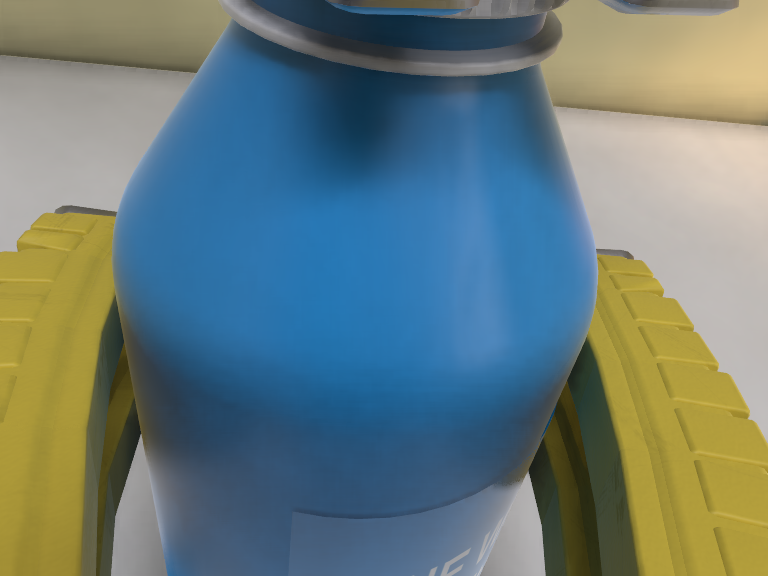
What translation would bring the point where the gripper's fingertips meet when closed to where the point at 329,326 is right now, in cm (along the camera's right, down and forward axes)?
(0.1, -0.3, -6.3)

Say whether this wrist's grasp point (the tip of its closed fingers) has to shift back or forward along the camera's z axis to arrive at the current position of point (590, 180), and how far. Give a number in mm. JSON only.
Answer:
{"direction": "forward", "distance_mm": 324}

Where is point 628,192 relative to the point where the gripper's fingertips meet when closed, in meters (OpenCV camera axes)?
(0.184, -0.076, 0.318)

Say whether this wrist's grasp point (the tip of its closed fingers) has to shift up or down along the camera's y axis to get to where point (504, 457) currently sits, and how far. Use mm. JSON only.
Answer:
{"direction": "down", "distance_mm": 20}

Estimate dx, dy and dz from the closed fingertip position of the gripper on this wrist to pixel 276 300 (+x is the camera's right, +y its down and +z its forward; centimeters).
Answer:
(-0.6, -0.6, -6.2)

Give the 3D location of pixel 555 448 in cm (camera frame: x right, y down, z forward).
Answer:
(3.5, 3.3, 13.2)

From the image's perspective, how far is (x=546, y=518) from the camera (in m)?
0.127

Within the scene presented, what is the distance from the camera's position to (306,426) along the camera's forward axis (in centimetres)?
8.9

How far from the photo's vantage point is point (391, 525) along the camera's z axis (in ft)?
0.344

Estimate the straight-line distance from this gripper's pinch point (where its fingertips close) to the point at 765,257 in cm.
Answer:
37.6

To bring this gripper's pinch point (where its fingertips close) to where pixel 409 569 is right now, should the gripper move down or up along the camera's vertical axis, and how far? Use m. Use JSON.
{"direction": "down", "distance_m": 0.043}

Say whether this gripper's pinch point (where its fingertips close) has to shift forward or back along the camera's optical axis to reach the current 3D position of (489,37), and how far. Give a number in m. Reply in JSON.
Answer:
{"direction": "back", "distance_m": 0.067}

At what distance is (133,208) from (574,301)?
0.228ft

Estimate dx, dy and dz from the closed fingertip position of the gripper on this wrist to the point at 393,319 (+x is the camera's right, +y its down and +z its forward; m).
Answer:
(0.009, -0.004, -0.062)

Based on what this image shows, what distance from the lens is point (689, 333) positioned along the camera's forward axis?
11.5 cm

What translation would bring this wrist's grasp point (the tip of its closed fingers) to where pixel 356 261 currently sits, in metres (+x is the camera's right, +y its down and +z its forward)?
(0.005, -0.011, -0.064)

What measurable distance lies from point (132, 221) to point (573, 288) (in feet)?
0.223

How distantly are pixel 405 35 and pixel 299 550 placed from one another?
0.083 meters

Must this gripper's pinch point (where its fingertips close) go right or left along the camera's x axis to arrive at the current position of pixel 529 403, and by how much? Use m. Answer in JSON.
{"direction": "right", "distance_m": 0.030}

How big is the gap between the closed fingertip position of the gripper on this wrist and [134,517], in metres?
0.137
